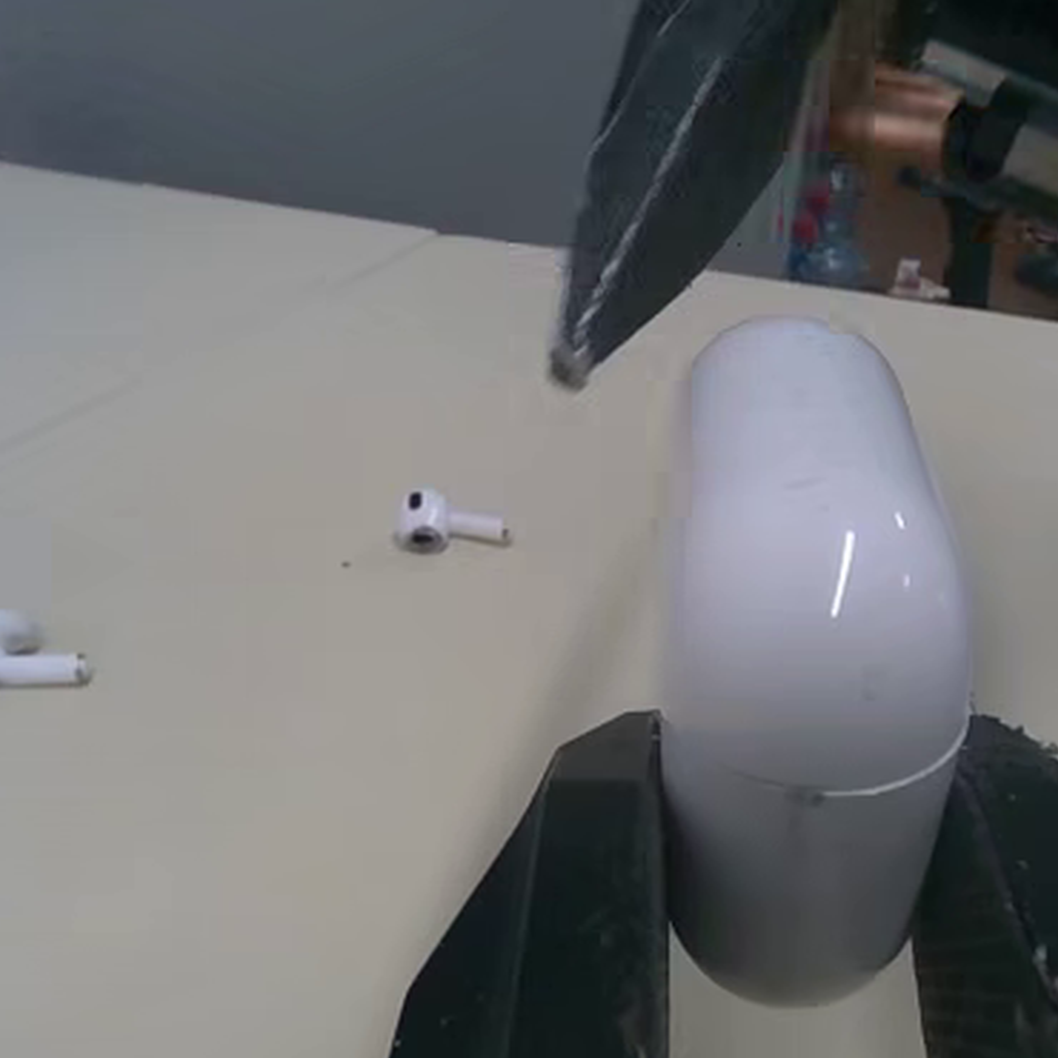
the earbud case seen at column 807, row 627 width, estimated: 2.0 cm.
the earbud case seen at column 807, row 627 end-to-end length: 5.2 cm.
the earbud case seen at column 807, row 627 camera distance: 6.8 cm.
